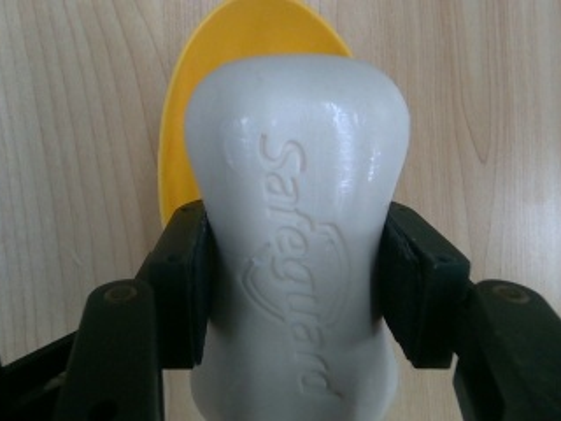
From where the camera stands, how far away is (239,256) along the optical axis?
0.073 m

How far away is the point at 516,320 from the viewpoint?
0.205 ft

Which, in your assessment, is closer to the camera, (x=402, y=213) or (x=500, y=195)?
(x=402, y=213)

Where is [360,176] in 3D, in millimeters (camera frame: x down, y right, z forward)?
(-6, 15, 71)

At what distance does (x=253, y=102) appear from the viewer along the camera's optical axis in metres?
0.068

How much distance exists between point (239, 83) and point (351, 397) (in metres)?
0.064

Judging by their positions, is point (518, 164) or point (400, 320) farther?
point (518, 164)

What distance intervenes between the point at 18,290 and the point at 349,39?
0.621 ft

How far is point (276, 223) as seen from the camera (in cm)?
7.0

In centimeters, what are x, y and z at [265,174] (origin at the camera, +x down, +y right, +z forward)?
(-0.6, -0.3, 6.9)

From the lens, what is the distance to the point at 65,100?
0.517ft

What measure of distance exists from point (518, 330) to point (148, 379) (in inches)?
2.17

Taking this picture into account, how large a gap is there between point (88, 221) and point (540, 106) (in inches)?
9.35

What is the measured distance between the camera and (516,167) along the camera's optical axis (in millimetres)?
210

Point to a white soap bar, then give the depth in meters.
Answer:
(297, 237), 0.071 meters

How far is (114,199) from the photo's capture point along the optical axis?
0.164 meters

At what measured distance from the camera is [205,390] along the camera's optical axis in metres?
0.084

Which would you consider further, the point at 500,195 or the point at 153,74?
the point at 500,195
